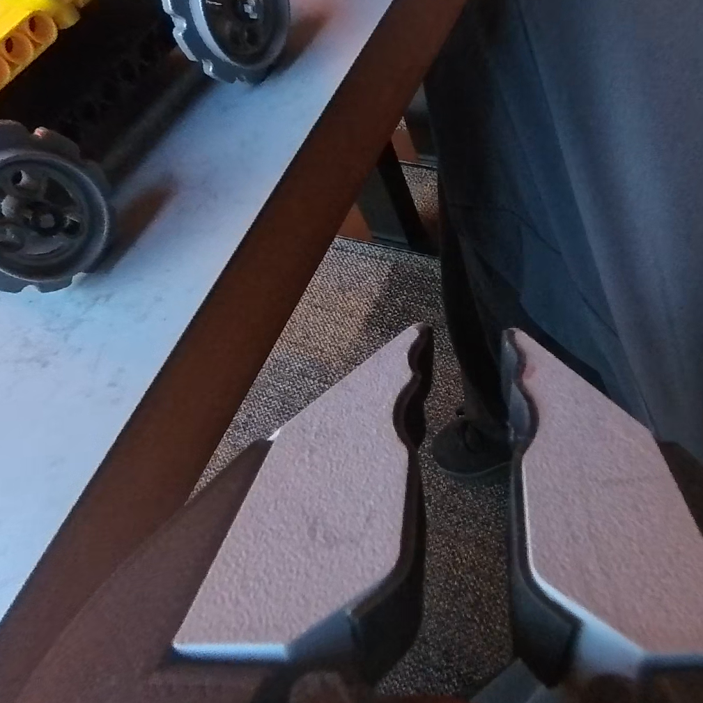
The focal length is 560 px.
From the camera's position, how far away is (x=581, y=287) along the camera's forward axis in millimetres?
242

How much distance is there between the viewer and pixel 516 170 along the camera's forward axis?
266 millimetres

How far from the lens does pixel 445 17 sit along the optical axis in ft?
0.700

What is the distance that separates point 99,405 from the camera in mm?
151

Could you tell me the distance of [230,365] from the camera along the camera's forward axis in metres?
0.164

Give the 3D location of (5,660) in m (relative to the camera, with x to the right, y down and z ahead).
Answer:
(-0.070, 0.065, 0.132)

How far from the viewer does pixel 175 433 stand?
154mm

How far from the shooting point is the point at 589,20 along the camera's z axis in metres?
0.239

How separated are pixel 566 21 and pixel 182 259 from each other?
0.202 metres

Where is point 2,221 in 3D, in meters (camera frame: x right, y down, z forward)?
(-0.078, -0.029, 0.154)

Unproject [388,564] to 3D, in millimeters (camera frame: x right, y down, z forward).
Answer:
(5, 28, 73)

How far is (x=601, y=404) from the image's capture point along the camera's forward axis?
0.096 m

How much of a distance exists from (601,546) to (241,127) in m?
0.161

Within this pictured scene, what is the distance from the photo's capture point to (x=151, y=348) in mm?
153
